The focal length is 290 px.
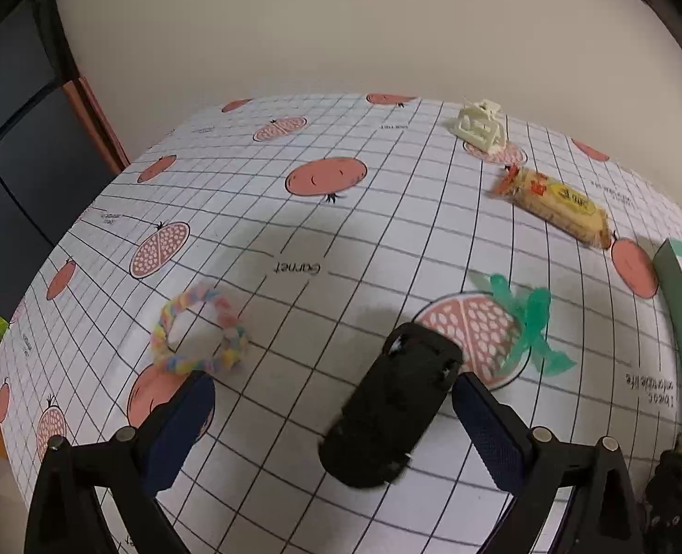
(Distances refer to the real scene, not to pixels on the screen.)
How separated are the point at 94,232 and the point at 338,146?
34.3cm

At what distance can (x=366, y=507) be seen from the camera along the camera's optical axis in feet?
0.320

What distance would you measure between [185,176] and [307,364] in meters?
0.289

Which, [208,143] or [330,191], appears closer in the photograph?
[330,191]

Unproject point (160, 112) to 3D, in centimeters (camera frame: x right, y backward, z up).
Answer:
(-56.7, -67.1, 53.8)

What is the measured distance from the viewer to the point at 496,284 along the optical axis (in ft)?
0.457

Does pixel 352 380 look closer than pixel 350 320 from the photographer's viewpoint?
Yes

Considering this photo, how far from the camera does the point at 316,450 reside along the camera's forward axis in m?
0.117

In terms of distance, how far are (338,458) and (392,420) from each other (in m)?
0.027

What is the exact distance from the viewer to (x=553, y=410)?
0.107 m

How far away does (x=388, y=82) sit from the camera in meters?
0.375

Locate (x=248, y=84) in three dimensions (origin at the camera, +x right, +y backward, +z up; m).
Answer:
(-0.189, -0.481, 0.408)

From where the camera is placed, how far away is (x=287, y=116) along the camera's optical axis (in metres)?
0.355

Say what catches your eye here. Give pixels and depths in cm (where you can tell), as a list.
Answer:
- pastel braided ring (198, 334)
- green plastic dragonfly (526, 324): 12.9 cm
- wrapped snack bar (554, 206): 16.1 cm
- black toy car (391, 403): 10.4 cm

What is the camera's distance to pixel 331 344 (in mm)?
149

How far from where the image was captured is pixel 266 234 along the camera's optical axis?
207 mm

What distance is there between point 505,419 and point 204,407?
10.5 cm

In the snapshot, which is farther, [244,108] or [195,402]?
[244,108]
